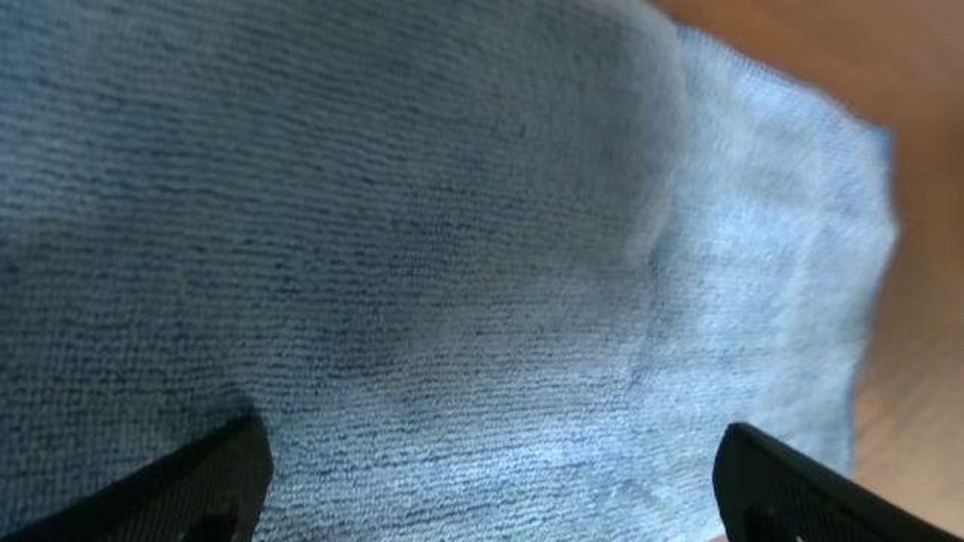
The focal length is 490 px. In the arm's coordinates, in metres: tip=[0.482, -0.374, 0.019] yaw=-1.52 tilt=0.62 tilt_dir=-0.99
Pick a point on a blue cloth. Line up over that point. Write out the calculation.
Blue cloth: pixel (479, 234)
Spot straight below the gripper: (429, 401)
Error right in the picture ≈ 0.012 m
Error up in the picture ≈ 0.039 m
Picture right, in the arm's axes = (cos(yaw), sin(yaw)) = (cos(-1.52), sin(-1.52)) = (0.051, -0.999)
Picture up, in the arm's axes = (-sin(yaw), cos(yaw)) = (0.999, 0.051)
Move = error right × picture right + error up × picture up = 0.012 × (0.051, -0.999) + 0.039 × (0.999, 0.051) = (0.040, -0.010) m
Target = tip + move = (0.482, -0.374) + (0.040, -0.010) = (0.522, -0.384) m
Distance to move = √(0.040² + (-0.010)²) = 0.041 m
Lined up before the move (within 0.02 m)? 0.041 ≥ 0.02, so no
